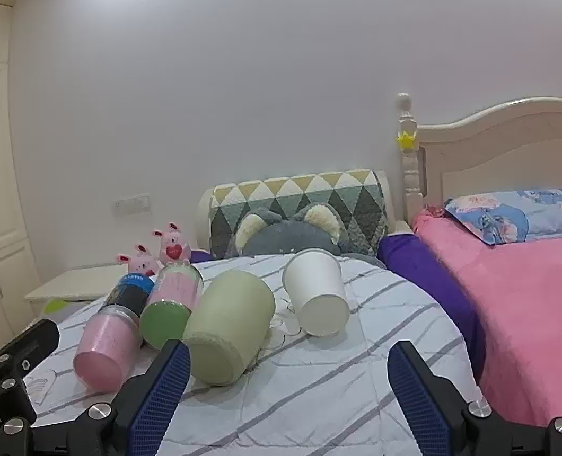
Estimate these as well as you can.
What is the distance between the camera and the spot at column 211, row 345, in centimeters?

25.4 cm

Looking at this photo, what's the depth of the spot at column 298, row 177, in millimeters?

1299 mm

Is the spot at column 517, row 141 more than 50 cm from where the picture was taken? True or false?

True

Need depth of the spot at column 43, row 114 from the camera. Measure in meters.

1.462 m

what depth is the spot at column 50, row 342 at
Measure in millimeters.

137 mm

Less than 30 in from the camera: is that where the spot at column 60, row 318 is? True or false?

False

